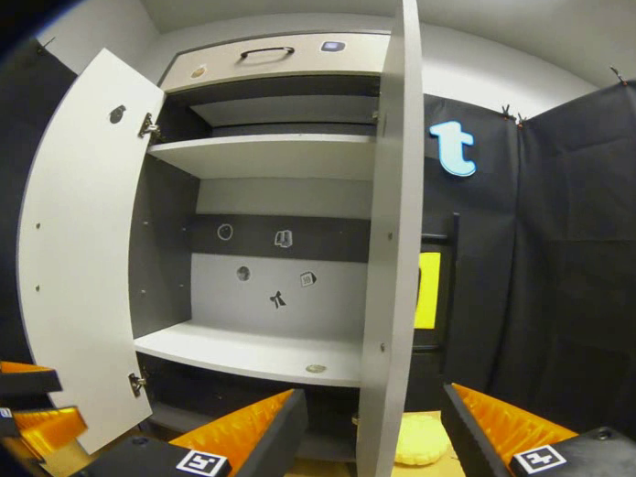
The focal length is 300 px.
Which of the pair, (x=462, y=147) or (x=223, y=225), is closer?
(x=223, y=225)

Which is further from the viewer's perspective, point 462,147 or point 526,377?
point 462,147

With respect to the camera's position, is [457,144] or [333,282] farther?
[457,144]

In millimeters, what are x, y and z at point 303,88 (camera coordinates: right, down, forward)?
(-43, -353, 534)

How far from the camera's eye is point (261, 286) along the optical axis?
0.701 m

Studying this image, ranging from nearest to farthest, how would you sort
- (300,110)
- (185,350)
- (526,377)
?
(185,350), (300,110), (526,377)

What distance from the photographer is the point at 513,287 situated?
35.61 inches

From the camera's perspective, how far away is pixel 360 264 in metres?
0.673

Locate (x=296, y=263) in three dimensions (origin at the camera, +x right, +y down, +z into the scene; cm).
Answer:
(-5.3, 6.6, 69.3)

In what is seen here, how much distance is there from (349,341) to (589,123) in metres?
1.181

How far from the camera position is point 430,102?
1078 mm

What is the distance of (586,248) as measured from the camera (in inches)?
25.21

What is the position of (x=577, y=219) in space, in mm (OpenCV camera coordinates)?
(851, -97, 685)

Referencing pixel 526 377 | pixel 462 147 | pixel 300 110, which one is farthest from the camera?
pixel 462 147

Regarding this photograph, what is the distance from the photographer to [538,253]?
2.736 ft

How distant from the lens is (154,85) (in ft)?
1.531

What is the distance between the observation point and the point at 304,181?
2.310 ft

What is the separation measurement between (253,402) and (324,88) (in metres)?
0.865

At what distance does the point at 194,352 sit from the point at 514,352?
1.071 m

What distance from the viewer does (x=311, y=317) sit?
0.681 m

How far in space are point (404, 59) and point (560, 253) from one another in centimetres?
94.6

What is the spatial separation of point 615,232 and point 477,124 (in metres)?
0.765

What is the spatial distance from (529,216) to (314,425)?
1.081 m
